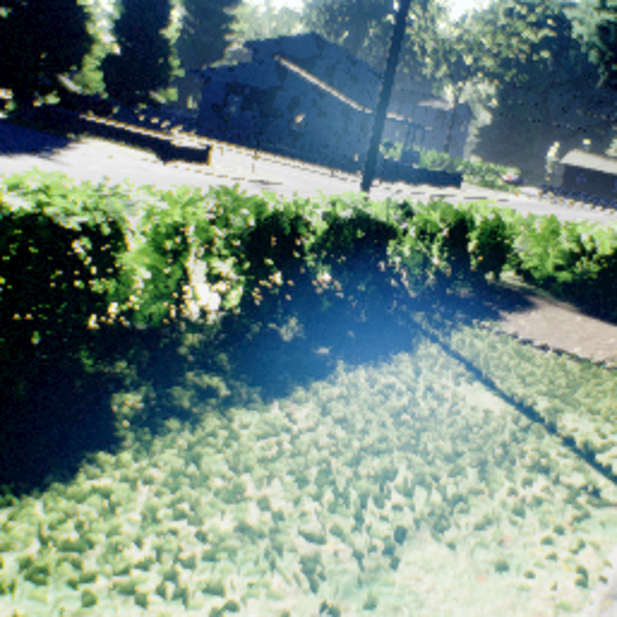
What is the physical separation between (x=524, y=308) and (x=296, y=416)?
939 centimetres

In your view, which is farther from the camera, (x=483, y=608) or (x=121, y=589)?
(x=483, y=608)

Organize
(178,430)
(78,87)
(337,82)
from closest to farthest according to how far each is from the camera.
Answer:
(178,430) → (78,87) → (337,82)

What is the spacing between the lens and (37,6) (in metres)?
35.0

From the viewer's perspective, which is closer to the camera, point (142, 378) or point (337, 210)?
point (142, 378)

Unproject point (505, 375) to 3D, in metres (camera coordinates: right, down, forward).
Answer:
(2.76, 0.89, 10.54)

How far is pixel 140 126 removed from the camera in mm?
52127

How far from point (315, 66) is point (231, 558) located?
207ft

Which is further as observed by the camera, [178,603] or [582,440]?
[582,440]

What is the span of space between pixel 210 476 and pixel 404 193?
3751 cm

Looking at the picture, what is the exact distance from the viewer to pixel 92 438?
6.65 metres

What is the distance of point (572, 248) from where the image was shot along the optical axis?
61.2ft

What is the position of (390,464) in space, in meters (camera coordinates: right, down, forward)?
(0.78, 1.38, 7.13)

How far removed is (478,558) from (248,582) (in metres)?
1.84

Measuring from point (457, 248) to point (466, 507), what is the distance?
30.2ft

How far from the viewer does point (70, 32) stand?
36.1 metres

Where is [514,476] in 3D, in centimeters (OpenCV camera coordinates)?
(203, 160, 748)

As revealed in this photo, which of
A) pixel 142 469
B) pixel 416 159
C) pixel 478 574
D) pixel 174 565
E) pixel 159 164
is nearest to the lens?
pixel 174 565

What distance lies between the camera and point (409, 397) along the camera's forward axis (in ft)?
29.8

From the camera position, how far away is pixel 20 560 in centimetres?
487

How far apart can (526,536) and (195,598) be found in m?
2.86

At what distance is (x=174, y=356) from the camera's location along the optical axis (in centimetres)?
903

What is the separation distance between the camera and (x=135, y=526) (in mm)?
5554
